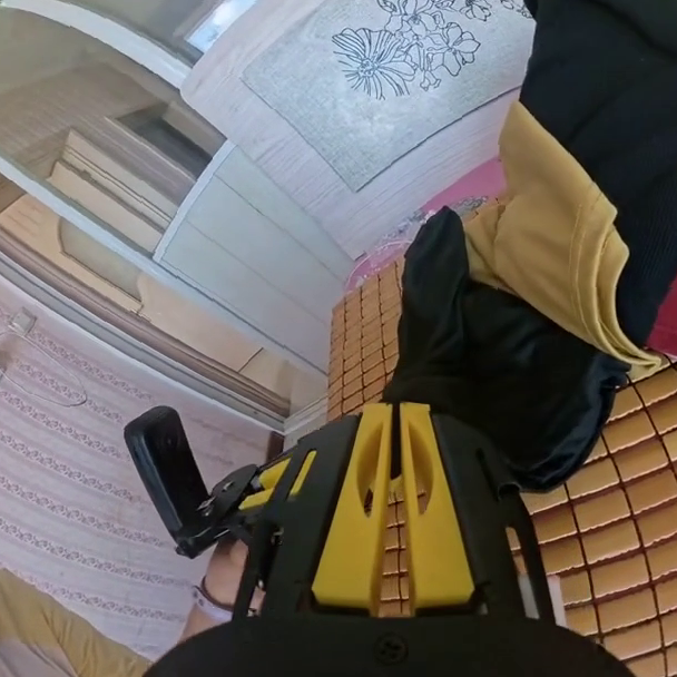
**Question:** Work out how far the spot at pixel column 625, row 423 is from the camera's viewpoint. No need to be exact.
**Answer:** 19 cm

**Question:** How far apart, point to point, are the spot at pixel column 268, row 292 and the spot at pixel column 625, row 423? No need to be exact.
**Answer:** 125 cm

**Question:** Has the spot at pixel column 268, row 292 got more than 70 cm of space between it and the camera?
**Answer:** Yes

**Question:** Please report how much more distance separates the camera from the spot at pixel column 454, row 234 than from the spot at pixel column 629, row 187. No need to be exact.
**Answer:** 23 cm

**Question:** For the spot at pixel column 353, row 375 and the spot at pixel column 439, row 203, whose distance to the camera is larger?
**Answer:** The spot at pixel column 439, row 203

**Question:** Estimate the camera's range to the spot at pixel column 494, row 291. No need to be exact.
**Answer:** 31 cm

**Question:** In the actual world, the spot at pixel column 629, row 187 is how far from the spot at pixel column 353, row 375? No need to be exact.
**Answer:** 48 cm

